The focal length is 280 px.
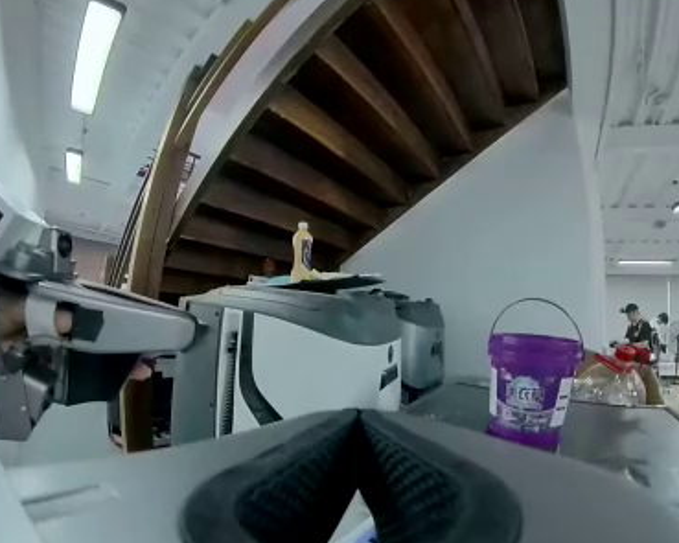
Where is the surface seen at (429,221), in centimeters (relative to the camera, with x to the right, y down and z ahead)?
(60.2, -33.6, 178.3)

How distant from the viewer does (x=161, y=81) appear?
1738mm

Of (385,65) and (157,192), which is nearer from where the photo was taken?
(385,65)

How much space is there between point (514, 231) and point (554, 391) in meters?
1.382

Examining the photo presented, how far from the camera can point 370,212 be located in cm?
188.9

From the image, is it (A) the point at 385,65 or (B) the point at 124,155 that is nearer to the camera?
(A) the point at 385,65

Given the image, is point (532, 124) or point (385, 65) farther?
point (532, 124)

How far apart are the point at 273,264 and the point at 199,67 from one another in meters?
1.324

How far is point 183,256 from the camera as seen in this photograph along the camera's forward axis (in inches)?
61.24

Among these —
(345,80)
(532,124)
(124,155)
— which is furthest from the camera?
(124,155)

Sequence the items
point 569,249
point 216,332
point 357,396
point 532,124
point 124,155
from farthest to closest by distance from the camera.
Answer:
point 124,155, point 532,124, point 569,249, point 216,332, point 357,396

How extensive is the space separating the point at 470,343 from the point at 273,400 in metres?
1.330

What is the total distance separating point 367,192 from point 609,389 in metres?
1.586

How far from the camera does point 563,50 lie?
104.6cm

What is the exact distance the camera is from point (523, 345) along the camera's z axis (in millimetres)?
374

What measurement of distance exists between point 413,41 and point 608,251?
5.452 metres

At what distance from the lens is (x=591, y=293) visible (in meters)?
1.167

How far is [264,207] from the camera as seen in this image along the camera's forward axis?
1511 millimetres

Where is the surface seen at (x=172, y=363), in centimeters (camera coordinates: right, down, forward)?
(-104.1, 56.3, 155.3)

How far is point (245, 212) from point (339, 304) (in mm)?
989

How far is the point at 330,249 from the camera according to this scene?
2.082 m

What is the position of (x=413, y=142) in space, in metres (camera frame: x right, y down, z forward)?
(0.398, -0.714, 1.416)

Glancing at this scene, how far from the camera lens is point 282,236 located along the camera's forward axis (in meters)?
1.865
